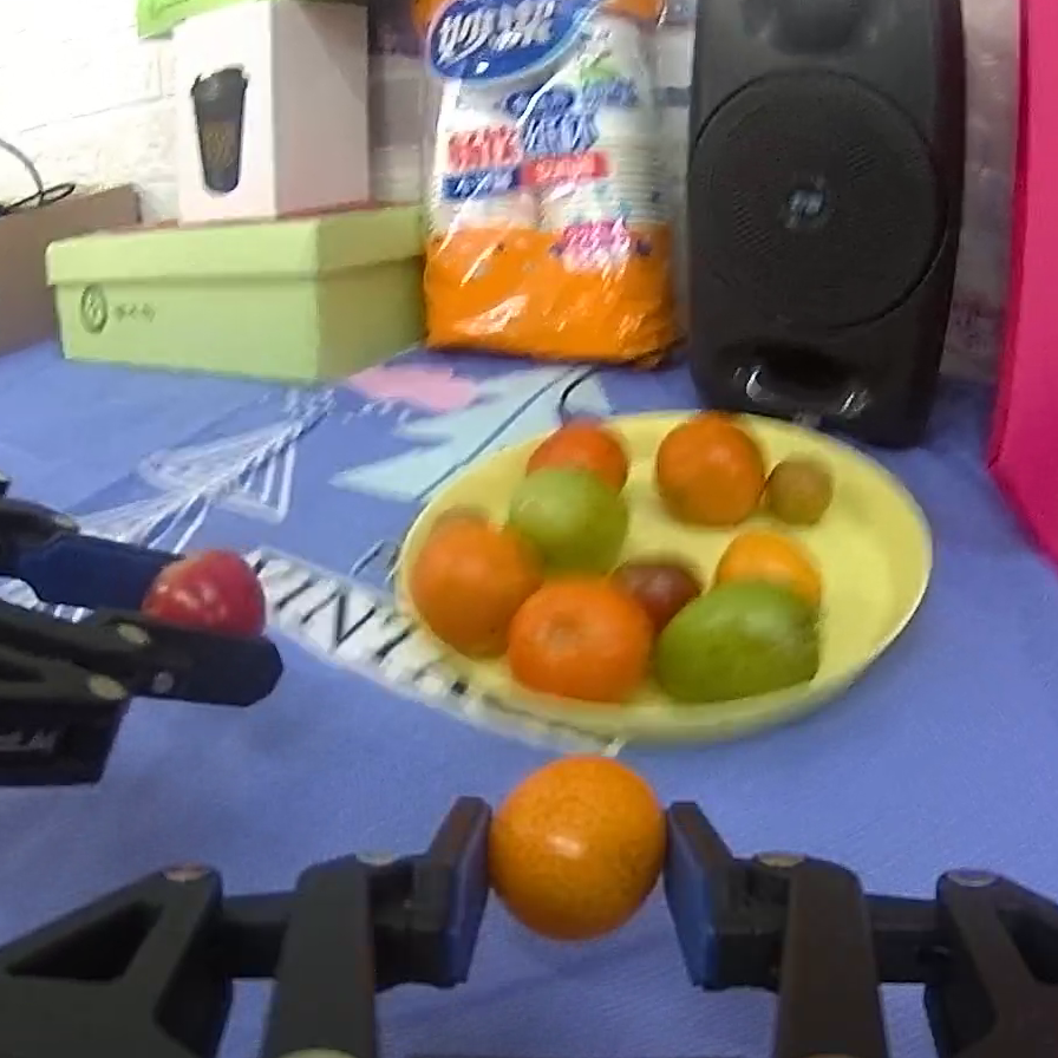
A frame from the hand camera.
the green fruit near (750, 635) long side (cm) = 4.6
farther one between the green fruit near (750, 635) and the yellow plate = yellow plate
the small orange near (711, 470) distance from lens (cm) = 31.9
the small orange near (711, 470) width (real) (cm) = 4.1
